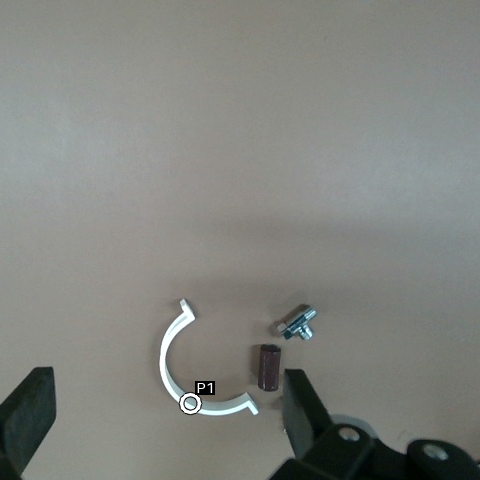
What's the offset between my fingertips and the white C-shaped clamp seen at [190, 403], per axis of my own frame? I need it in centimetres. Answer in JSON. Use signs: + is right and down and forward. {"right_cm": 0.6, "down_cm": 20.4, "forward_cm": 38.3}
